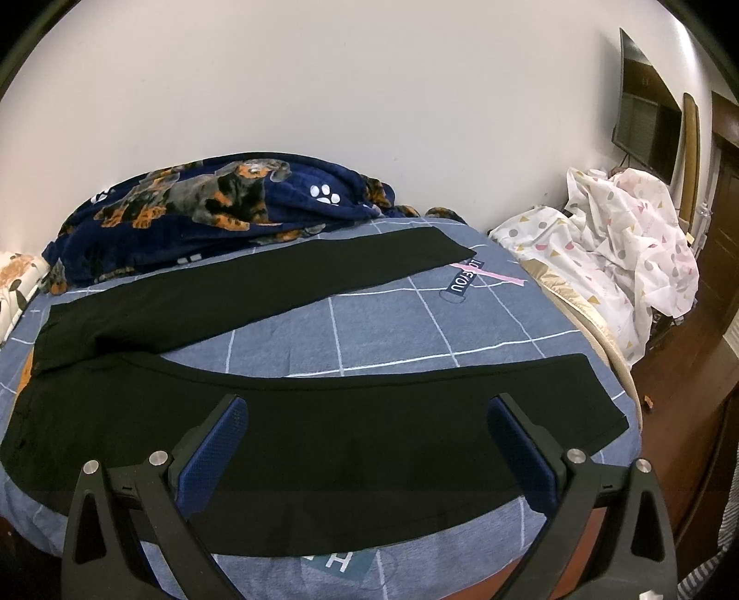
- How far into the scene is the spot at pixel <434, 133>, counting from the camera? (Unit: millimeters) A rough figure will do.
- About 591 millimeters.
- How far into the scene is the spot at pixel <226, 157>, counting from the camera? (Unit: millimeters) A rough figure will do.
- About 479 millimeters.
- How far into the scene is the spot at pixel <372, 399>, counting from the camera? (Unit: millimeters) A rough figure will do.
- About 259 millimeters.
- How far into the scene is the spot at pixel <285, 399>, counting from the camera? (Unit: millimeters) A rough figure will do.
- About 252 millimeters.
- How far into the scene is the spot at pixel <545, 273>, counting from the camera? (Unit: millimeters) A rough figure will do.
- About 585 millimeters.
- How far into the scene is the spot at pixel <459, 514>, counting from the camera? (Unit: millimeters) A rough figure will do.
- About 173 millimeters.
- Give me the range from the camera to the spot at pixel <431, 489>. (Unit: millimeters) A rough figure will do.
- About 191 millimeters.
- Using depth, how far is the spot at pixel <285, 399> from the spot at pixel <545, 273>? (Unit: millimeters) A rough figure will do.
- About 637 millimeters.
